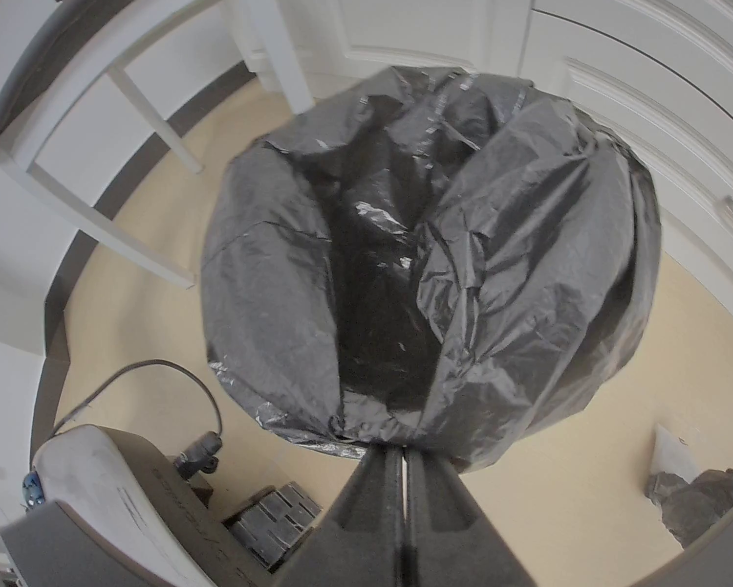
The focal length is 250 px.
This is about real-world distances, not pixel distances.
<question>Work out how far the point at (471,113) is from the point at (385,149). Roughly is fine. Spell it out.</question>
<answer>Six centimetres</answer>
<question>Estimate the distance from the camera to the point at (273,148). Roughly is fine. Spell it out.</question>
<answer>Fourteen centimetres</answer>
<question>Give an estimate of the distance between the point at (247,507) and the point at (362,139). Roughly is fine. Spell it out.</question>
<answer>Thirty-two centimetres</answer>
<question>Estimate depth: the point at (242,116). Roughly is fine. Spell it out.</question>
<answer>Sixty-seven centimetres</answer>
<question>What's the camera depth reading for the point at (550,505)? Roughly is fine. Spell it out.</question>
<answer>Twenty centimetres</answer>
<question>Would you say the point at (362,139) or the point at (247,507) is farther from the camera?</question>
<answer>The point at (247,507)</answer>
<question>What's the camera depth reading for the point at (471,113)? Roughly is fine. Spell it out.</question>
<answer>Fourteen centimetres</answer>
